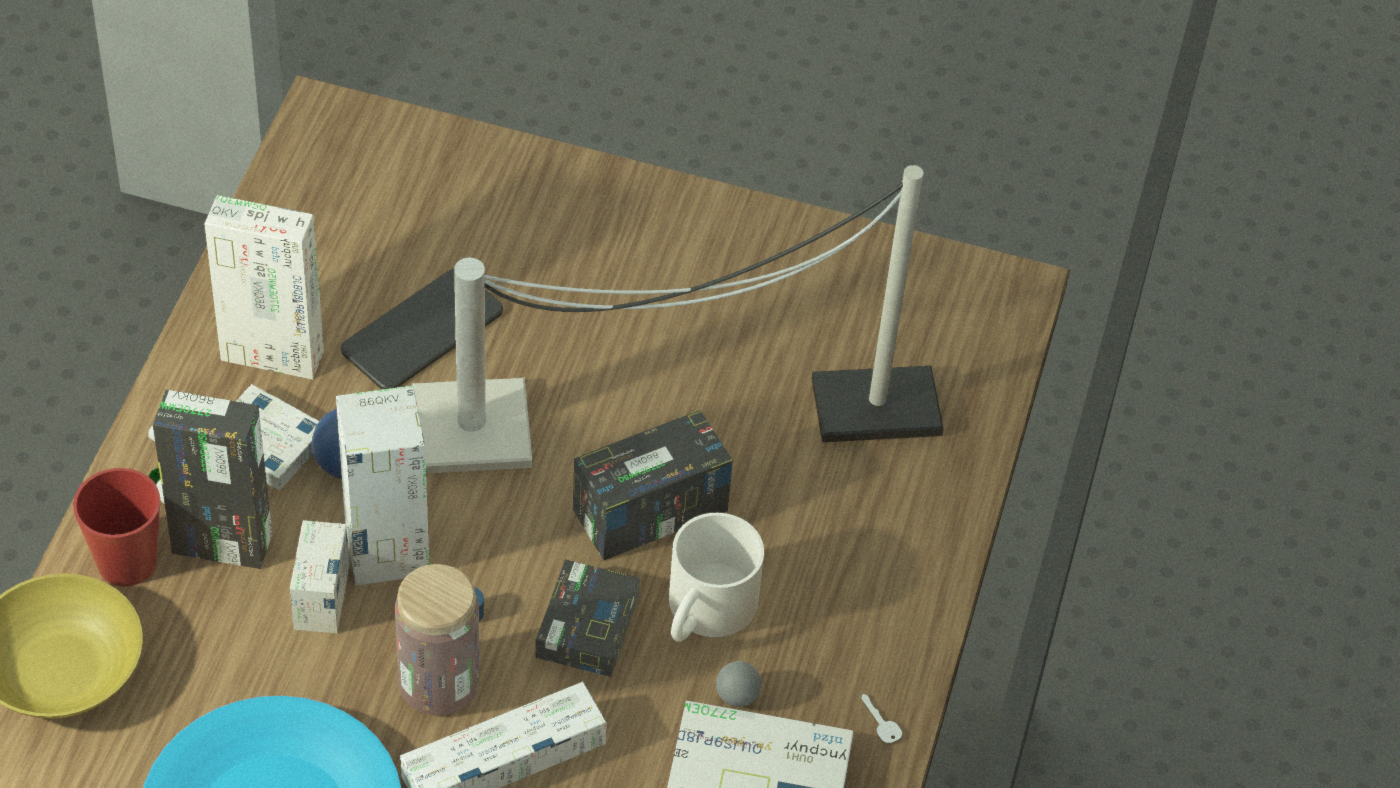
(1) How about the box at (651, 484), does it exceed 0.04 m across? Format: JSON
Solution: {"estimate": true}
(2) how long the box at (651, 484) is, in meters? Format: JSON
Solution: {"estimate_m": 0.15}
(3) I'm wondering how far the box at (651, 484) is from the key at (883, 727). Answer in meters. Format: JSON
Solution: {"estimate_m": 0.30}
(4) Give me the range from the camera to the box at (651, 484). Answer in meters. Format: JSON
Solution: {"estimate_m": 2.69}
